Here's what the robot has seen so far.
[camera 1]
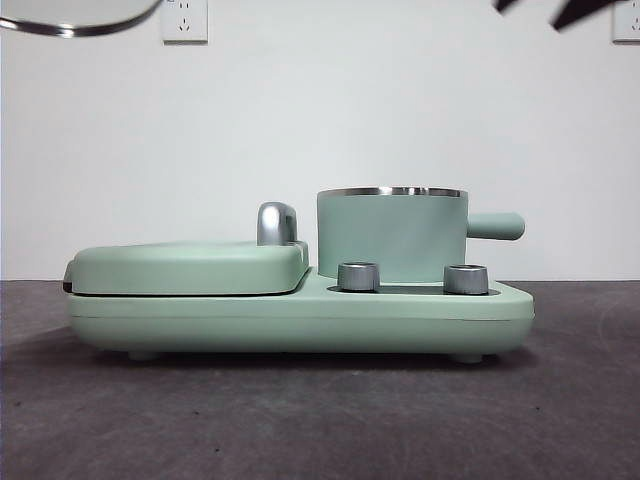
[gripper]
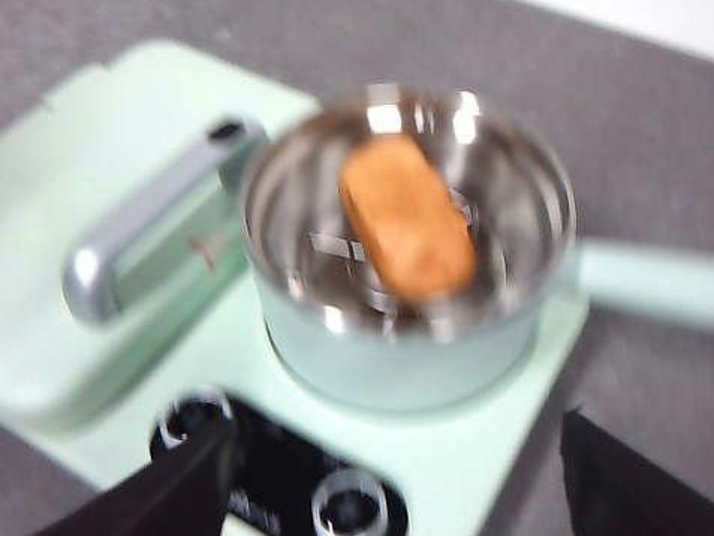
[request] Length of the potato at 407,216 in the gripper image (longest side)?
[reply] 9.2cm
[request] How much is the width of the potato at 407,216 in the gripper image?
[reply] 4.9cm
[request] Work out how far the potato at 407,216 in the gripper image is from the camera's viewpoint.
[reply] 32.0cm
